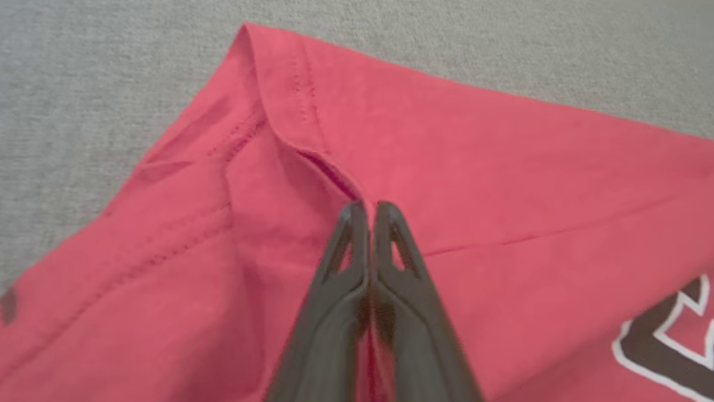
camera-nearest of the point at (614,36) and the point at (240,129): the point at (240,129)
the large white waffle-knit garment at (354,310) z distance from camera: large white waffle-knit garment not visible
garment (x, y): (509,178)
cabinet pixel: cabinet not found
